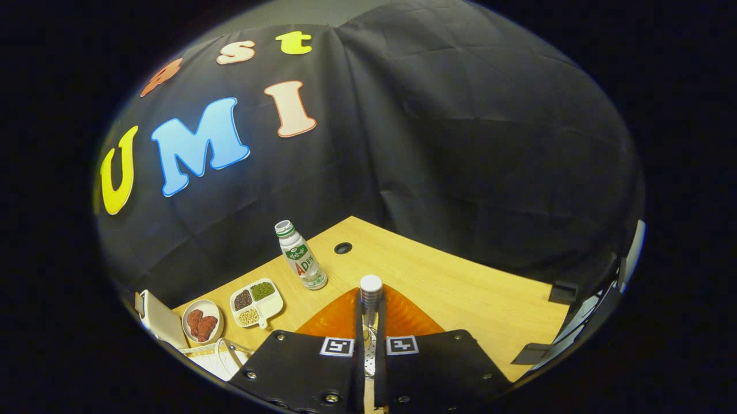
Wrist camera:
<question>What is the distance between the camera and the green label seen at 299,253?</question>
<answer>The camera is 13.3 inches from the green label seen at 299,253.</answer>
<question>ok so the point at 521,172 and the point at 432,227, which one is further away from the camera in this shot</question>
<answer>It would be the point at 432,227.</answer>
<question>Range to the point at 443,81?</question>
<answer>The camera is 18.9 inches from the point at 443,81.</answer>
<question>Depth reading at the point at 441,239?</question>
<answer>Approximately 32.9 inches.</answer>
